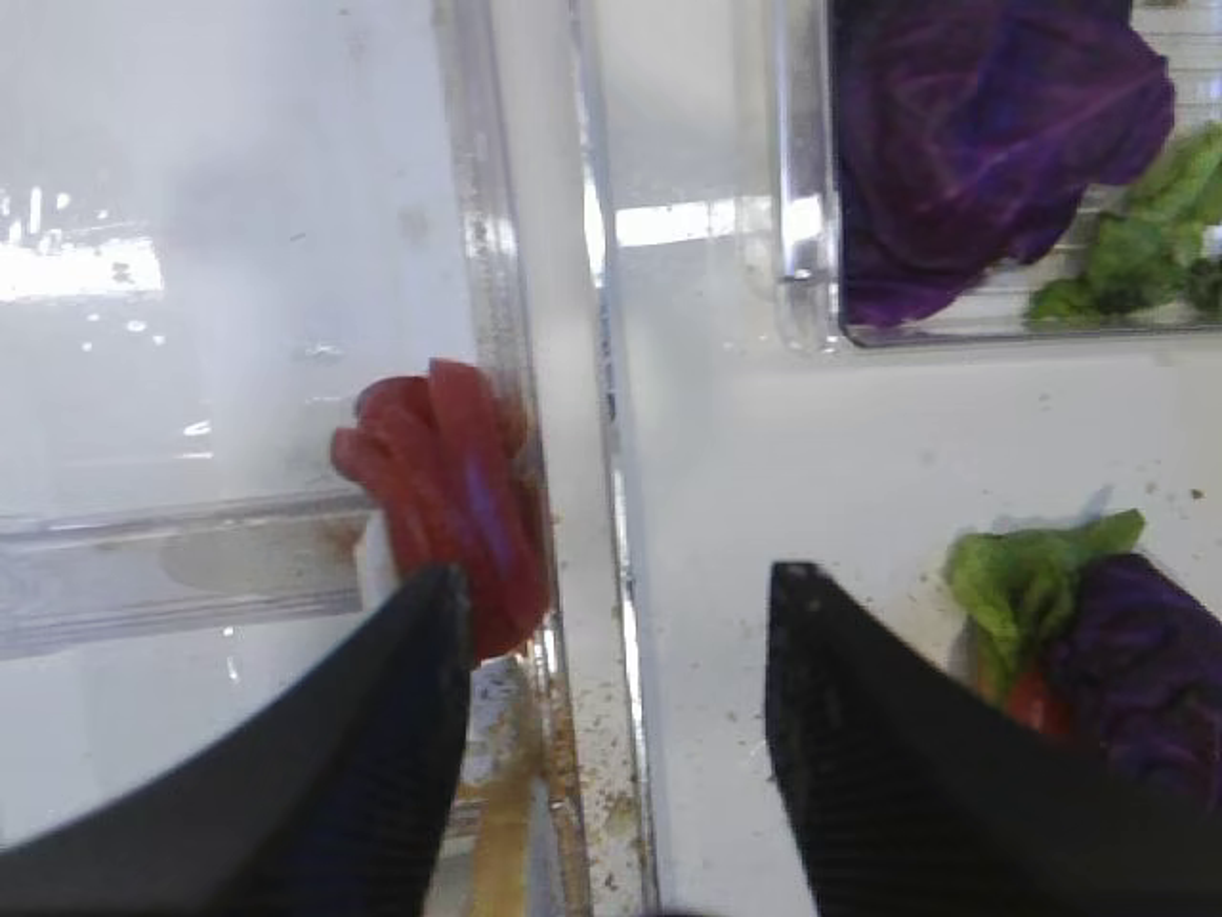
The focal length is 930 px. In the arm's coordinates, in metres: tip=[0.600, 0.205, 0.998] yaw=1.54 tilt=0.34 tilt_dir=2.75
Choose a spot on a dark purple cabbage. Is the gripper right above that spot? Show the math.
Dark purple cabbage: pixel (1135, 667)
Going straight down, the gripper lands at: (547, 480)
Error right in the image ≈ 0.160 m
Error up in the image ≈ -0.051 m
Image right, in the arm's axes = (cos(yaw), sin(yaw)) = (cos(1.54), sin(1.54)) = (0.031, 1.000)
Image up, in the arm's axes = (-sin(yaw), cos(yaw)) = (-1.000, 0.031)
Move = error right * image right + error up * image up = 0.160 * (0.031, 1.000) + (-0.051) * (-1.000, 0.031) = (0.056, 0.158) m
Target = tip + move = (0.600, 0.205) + (0.056, 0.158) = (0.656, 0.363) m
Distance to move = sqrt(0.056^2 + 0.158^2) = 0.168 m
Lined up (within 0.02 m)? 0.168 >= 0.02, so no
